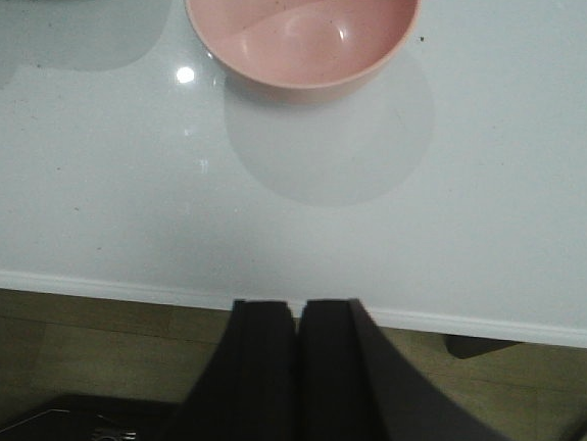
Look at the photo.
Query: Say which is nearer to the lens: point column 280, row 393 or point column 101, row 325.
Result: point column 280, row 393
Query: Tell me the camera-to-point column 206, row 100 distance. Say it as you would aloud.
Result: thirty-three centimetres
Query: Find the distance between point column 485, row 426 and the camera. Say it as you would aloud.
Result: seven centimetres
